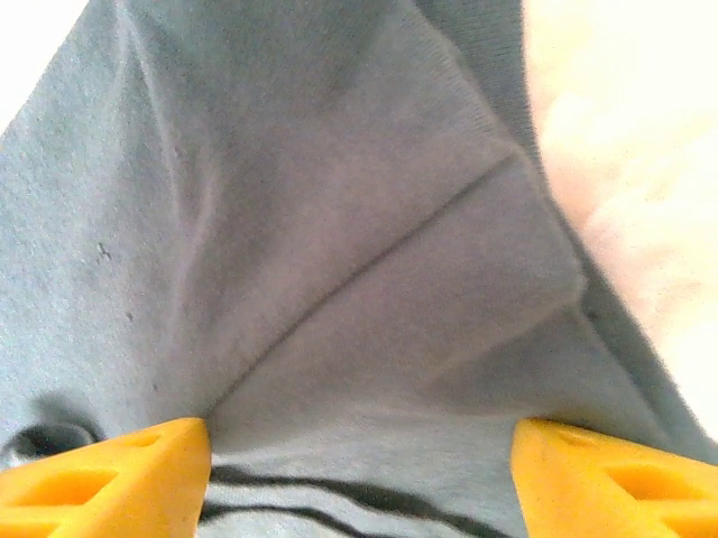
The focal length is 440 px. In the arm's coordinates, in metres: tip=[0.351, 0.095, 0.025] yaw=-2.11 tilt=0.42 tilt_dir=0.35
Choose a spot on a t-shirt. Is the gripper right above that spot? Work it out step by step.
T-shirt: at (283, 230)
Going straight down, the gripper lands at: (369, 428)
Gap right in the image ≈ -0.021 m
Gap up in the image ≈ 0.043 m
Image right, in the arm's axes = (cos(yaw), sin(yaw)) = (cos(-2.11), sin(-2.11)) = (-0.513, -0.858)
Image up, in the arm's axes = (-sin(yaw), cos(yaw)) = (0.858, -0.513)
Move = gap right × image right + gap up × image up = -0.021 × (-0.513, -0.858) + 0.043 × (0.858, -0.513) = (0.048, -0.004) m
Target = tip + move = (0.351, 0.095) + (0.048, -0.004) = (0.399, 0.091) m
Distance to move = √(0.048² + (-0.004)²) = 0.048 m
Lined up (within 0.02 m)? 0.048 ≥ 0.02, so no
